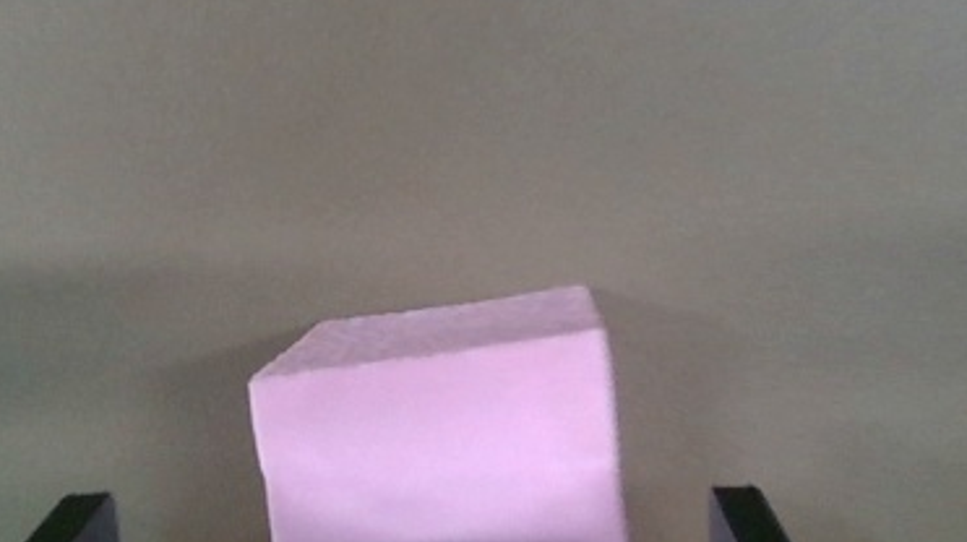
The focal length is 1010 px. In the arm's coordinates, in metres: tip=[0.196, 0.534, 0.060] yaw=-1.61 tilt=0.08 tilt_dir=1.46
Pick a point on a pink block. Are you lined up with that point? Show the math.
Pink block: pixel (436, 444)
Spot straight below the gripper: (420, 499)
Error right in the image: about 0.003 m
Error up in the image: about 0.009 m
Image right, in the arm's axes = (cos(yaw), sin(yaw)) = (cos(-1.61), sin(-1.61)) = (-0.039, -0.999)
Image up, in the arm's axes = (-sin(yaw), cos(yaw)) = (0.999, -0.039)
Move = error right * image right + error up * image up = 0.003 * (-0.039, -0.999) + 0.009 * (0.999, -0.039) = (0.009, -0.003) m
Target = tip + move = (0.196, 0.534) + (0.009, -0.003) = (0.205, 0.531) m
Distance to move = sqrt(0.009^2 + (-0.003)^2) = 0.009 m
Lined up (within 0.02 m)? 0.009 < 0.02, so yes
